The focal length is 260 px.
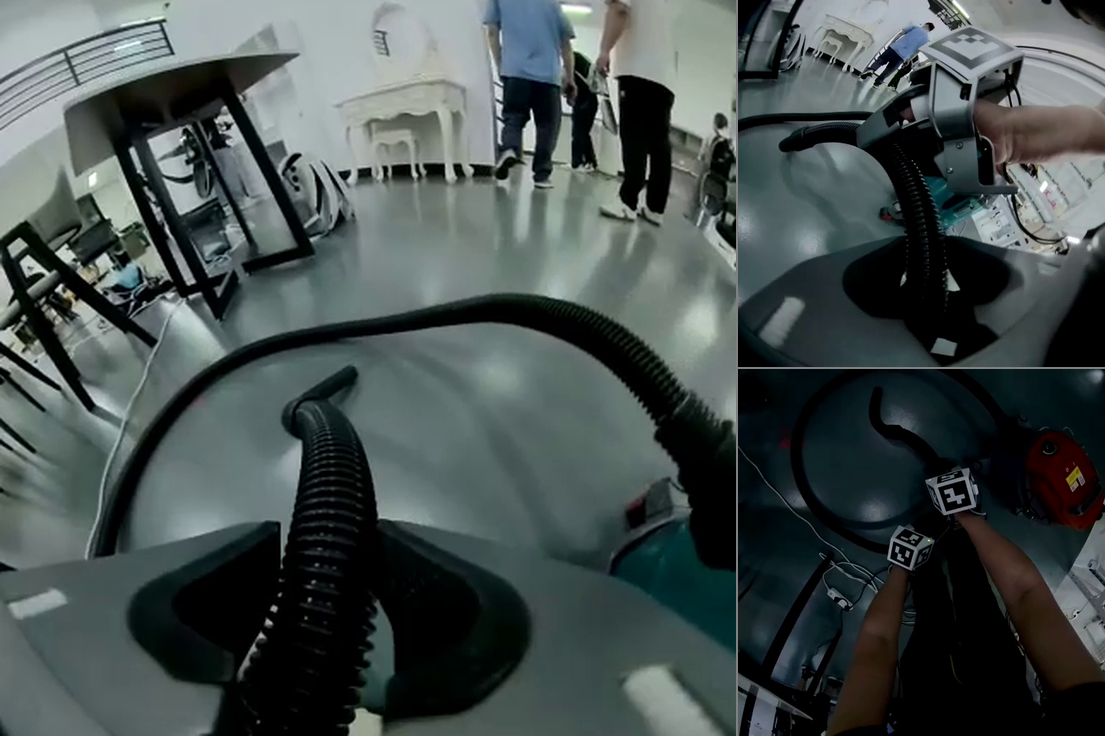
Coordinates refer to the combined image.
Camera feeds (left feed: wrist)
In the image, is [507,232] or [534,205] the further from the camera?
[534,205]

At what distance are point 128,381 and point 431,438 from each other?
982mm

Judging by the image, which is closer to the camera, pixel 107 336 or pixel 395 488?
pixel 395 488

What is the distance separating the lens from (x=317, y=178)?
1088mm

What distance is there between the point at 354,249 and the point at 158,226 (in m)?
0.833

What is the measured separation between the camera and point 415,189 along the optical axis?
173.6 cm

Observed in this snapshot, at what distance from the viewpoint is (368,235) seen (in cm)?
114.0

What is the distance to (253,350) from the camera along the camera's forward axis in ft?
2.101

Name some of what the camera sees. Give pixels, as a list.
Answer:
- hose [326, 516]
- white dresser [406, 105]
- black table [184, 105]

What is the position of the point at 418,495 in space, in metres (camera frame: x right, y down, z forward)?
(0.081, 0.192, 0.368)

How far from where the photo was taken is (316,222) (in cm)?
115.4

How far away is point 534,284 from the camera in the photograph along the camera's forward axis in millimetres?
716

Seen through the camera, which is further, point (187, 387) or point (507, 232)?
point (507, 232)

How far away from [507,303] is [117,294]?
6.551 ft

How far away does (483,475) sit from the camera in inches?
14.86

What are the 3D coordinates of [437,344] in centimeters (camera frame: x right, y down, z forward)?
(15.7, -5.3, 58.8)

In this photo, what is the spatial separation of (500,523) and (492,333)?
0.415m

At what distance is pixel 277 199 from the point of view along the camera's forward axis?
0.860m
